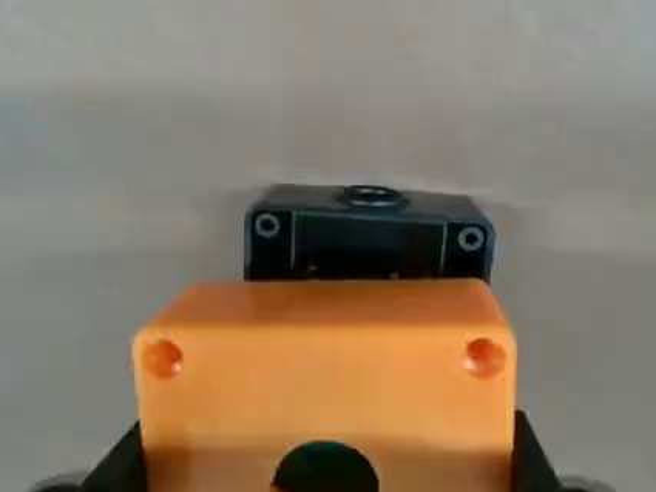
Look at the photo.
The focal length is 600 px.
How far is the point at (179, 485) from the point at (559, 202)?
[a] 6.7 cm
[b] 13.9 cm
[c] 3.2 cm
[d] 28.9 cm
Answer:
[b] 13.9 cm
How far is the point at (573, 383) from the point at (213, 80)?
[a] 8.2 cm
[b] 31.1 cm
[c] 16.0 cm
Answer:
[c] 16.0 cm
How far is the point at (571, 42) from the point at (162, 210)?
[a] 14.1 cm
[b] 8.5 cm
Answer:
[a] 14.1 cm
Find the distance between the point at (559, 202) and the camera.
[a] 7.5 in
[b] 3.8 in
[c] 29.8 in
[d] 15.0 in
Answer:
[a] 7.5 in
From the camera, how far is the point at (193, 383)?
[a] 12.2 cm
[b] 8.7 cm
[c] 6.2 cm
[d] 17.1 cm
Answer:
[a] 12.2 cm
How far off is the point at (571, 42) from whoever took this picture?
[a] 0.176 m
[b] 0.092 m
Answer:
[a] 0.176 m
